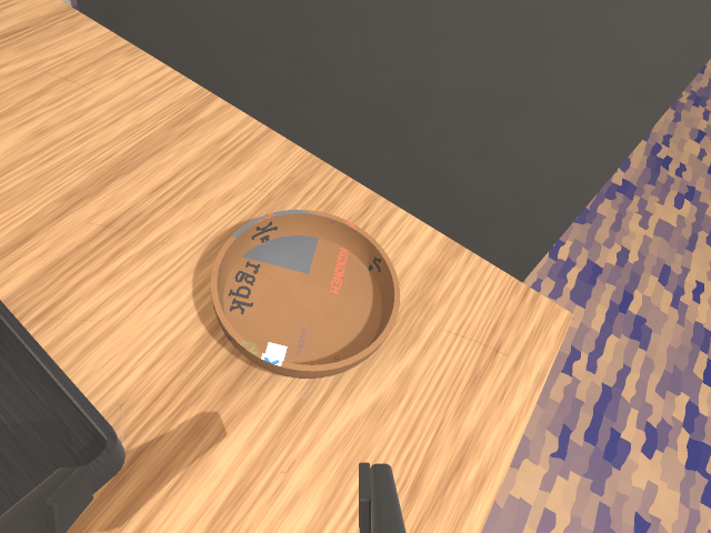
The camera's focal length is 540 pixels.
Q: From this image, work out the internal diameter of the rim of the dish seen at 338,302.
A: 2.9 in
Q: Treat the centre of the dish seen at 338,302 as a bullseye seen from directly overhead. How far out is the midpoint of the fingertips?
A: 3.7 in
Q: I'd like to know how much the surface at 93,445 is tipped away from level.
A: 0°
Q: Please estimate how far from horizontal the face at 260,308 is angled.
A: 0°
